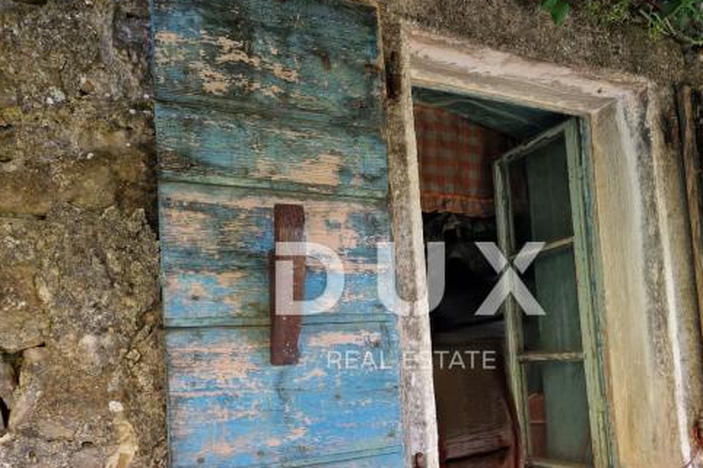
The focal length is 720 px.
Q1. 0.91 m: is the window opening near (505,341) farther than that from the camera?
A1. Yes.

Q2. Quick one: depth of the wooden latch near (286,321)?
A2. 0.91 m.

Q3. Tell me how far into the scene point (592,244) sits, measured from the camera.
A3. 1.41 m.

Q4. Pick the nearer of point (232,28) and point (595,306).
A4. Point (232,28).

